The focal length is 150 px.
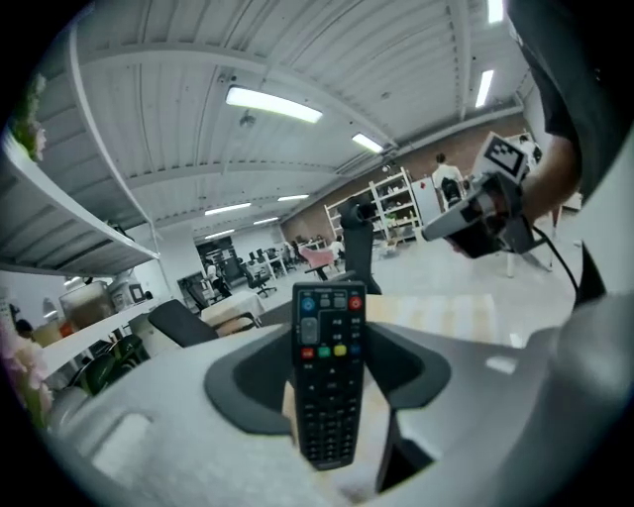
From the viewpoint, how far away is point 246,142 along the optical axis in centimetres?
198.6

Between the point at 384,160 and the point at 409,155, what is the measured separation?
0.757m

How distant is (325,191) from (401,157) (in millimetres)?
2702

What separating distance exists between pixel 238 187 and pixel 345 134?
284.7 cm

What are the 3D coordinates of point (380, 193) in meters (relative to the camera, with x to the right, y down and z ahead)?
(1.690, -1.726, 4.227)

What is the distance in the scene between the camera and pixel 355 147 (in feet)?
11.183

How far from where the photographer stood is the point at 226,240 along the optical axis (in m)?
4.458

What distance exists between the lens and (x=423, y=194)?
3.306m

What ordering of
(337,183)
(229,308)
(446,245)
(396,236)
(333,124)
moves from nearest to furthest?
(229,308) → (333,124) → (446,245) → (396,236) → (337,183)

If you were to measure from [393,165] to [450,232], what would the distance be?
15.493 feet

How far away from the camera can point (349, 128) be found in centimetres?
255.6

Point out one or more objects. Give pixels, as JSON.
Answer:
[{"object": "remote control", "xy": [326, 385]}]

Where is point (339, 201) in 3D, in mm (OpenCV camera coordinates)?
(490, -1693, 5014)

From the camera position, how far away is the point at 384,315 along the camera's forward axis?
369 millimetres

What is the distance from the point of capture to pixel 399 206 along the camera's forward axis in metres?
3.867

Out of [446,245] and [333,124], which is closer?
[333,124]

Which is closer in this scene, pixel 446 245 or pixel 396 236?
pixel 446 245

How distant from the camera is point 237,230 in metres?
4.444
